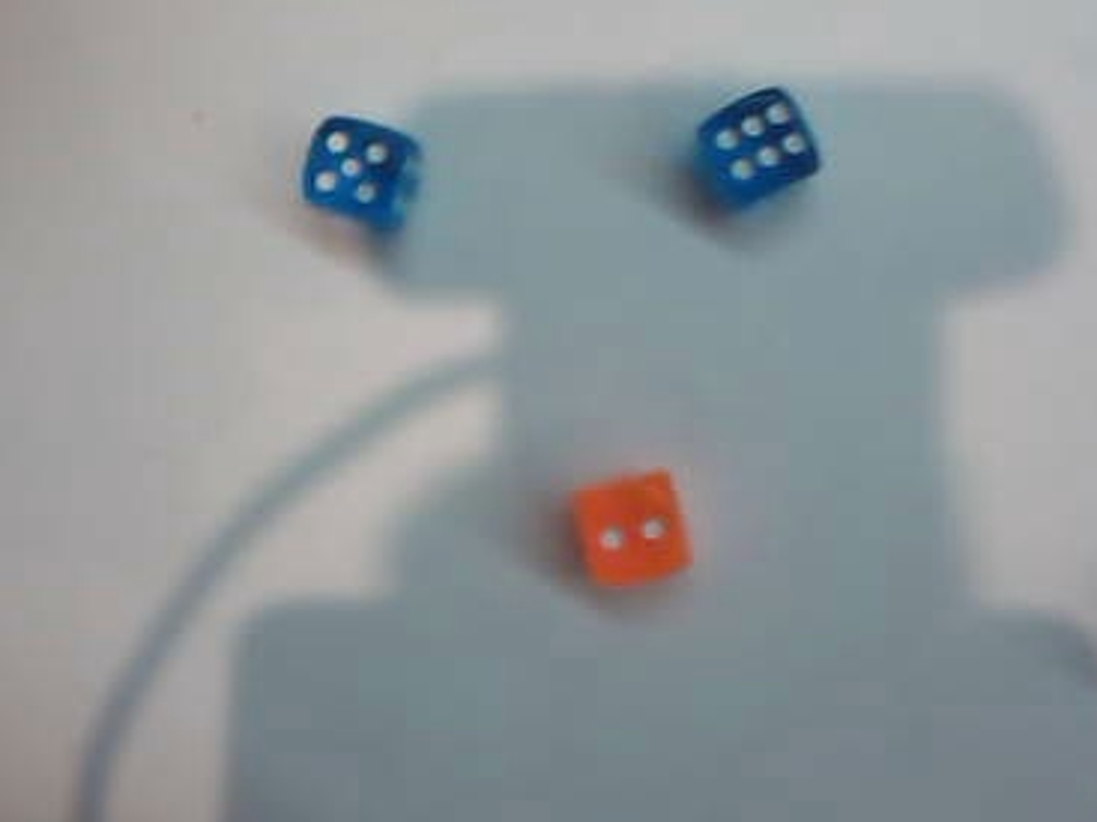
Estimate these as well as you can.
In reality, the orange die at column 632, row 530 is 1.3 centimeters wide.
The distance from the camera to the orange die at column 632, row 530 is 15.9 centimeters.
